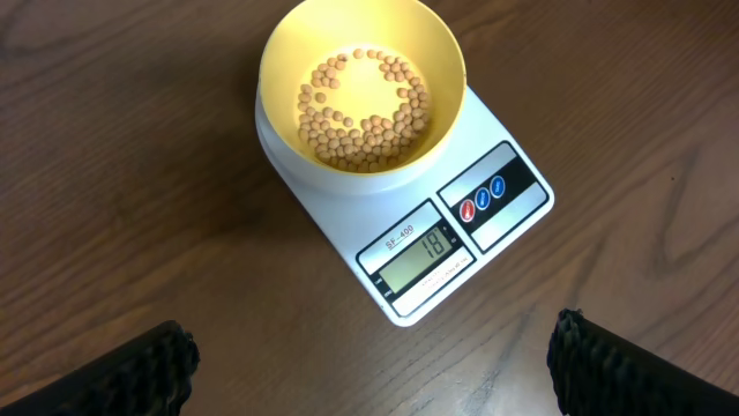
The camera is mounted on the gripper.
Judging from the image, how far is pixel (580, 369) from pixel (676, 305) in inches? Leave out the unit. 10.5
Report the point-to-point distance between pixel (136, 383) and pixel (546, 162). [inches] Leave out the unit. 11.8
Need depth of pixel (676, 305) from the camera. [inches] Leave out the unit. 11.0
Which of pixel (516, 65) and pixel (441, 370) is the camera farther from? pixel (516, 65)
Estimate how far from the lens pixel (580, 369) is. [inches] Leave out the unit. 3.4
